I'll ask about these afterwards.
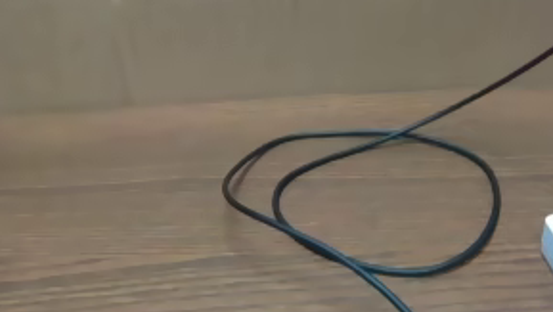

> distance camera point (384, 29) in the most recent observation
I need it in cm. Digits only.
60.3
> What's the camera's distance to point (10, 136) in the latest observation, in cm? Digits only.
59.4
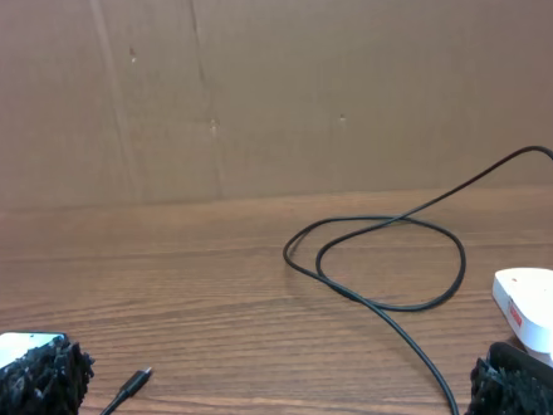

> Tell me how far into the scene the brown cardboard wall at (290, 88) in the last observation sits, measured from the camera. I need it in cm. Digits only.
57.8
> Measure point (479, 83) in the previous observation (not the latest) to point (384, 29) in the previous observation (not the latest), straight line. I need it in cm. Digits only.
11.1
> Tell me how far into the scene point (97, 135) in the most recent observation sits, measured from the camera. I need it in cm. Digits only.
64.2
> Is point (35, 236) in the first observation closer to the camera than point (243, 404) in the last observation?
no
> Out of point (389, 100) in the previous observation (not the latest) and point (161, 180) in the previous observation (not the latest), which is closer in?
point (161, 180) in the previous observation (not the latest)
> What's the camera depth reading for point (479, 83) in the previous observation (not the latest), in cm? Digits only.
62.5
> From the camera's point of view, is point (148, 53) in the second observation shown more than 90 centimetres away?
no
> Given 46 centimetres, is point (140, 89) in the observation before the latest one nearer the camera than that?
no
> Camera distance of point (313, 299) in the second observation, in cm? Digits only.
40.5
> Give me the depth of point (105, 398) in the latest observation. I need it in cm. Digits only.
32.0
